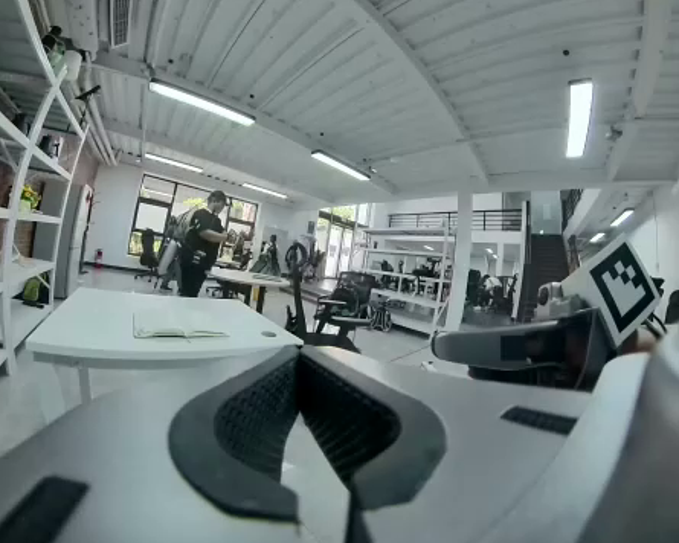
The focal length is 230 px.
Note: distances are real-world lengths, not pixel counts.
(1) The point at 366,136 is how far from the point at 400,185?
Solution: My estimate is 1.96 meters.
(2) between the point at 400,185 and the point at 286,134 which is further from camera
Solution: The point at 400,185 is deeper.
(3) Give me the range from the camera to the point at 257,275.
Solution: Maybe 2.83 meters.
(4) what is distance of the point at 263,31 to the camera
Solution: The depth is 1.23 meters.
